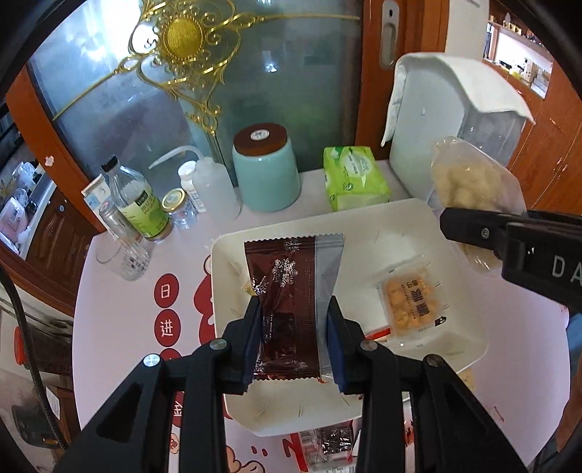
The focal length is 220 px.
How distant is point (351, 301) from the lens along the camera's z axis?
0.309 metres

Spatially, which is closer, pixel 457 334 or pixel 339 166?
pixel 457 334

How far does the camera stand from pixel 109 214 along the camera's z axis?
31.9cm

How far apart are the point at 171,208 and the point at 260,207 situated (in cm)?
16.5

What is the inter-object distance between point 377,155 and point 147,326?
1.932ft

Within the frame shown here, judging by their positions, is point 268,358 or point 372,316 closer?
point 268,358

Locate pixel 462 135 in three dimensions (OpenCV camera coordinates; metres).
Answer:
(0.258, -0.166, 0.226)

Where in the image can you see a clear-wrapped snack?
(413, 304)

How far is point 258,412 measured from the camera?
22.8 centimetres

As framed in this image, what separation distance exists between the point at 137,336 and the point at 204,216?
264mm

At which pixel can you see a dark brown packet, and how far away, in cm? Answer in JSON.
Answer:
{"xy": [287, 298], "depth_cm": 10.7}

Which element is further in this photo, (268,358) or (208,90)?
(208,90)

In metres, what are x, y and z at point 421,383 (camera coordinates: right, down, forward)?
(0.045, 0.047, 0.056)

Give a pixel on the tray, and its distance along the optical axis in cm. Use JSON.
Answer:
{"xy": [364, 222], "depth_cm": 31.0}

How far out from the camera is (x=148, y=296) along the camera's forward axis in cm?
33.8

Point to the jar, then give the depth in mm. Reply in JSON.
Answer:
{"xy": [267, 175], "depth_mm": 336}

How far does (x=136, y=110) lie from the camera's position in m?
0.274

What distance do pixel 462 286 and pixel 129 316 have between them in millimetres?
533

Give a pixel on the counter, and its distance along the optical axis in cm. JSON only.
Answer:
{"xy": [116, 313], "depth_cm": 32.1}

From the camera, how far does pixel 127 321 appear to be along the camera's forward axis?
1.029 ft

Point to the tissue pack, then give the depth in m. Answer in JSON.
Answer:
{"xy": [355, 177], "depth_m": 0.342}

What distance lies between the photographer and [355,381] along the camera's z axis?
0.202ft

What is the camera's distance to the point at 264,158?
311mm
